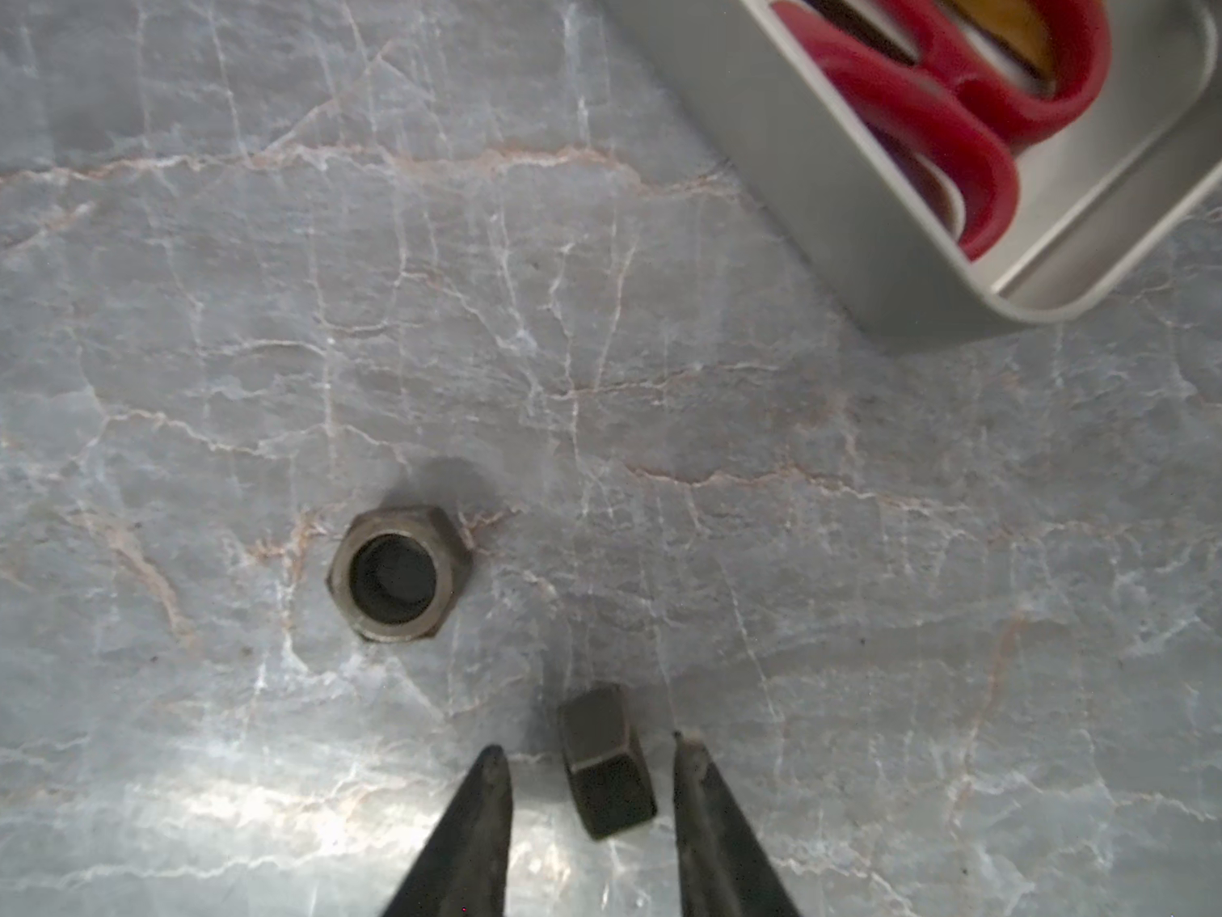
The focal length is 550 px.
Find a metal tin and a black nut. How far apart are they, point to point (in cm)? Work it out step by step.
Metal tin: at (1214, 69), depth ≈ 10.3 cm
Black nut: at (605, 762), depth ≈ 8.6 cm
Difference in the image plane ≈ 16.2 cm
Depth difference = 10.3 - 8.6 = 1.7 cm
Total distance = √(difference in the image plane² + depth difference²) = √(16.2² + 1.7²) = 16.3 cm
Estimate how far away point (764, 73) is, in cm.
8.0
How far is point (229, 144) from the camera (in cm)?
9.9
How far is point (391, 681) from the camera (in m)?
0.104
